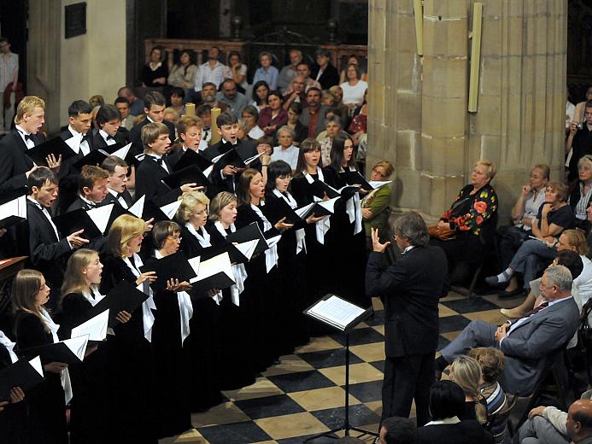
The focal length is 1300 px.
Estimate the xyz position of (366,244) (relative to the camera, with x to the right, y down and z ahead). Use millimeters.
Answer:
(665, 212, 12241)

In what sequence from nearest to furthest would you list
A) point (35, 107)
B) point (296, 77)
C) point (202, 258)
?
1. point (202, 258)
2. point (35, 107)
3. point (296, 77)

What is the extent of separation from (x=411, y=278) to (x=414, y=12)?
4234 mm

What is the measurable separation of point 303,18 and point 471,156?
7.72 metres

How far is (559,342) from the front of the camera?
8.45m

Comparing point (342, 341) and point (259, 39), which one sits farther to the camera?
point (259, 39)

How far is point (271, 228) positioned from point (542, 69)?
3.32m

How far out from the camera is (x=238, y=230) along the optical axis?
891cm

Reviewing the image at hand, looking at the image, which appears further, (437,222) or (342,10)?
(342,10)

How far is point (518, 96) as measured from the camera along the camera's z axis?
450 inches

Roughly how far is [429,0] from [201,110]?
2520mm

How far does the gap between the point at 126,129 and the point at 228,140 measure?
1.66 meters

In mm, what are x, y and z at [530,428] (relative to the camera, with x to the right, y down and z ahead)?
(1343, 1179, 7455)

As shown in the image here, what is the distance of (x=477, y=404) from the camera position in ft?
23.9

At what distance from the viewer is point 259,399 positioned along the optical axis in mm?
9063

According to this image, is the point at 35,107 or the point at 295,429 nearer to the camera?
the point at 295,429

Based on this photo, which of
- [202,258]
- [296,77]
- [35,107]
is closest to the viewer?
[202,258]

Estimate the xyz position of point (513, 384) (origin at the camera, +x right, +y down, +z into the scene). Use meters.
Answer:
(1.43, 1.07, 8.55)

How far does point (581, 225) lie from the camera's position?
11.3 meters

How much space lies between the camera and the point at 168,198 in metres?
9.20

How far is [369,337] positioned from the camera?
1037cm

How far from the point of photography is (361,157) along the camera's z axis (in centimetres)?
1316

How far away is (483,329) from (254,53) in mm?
9682
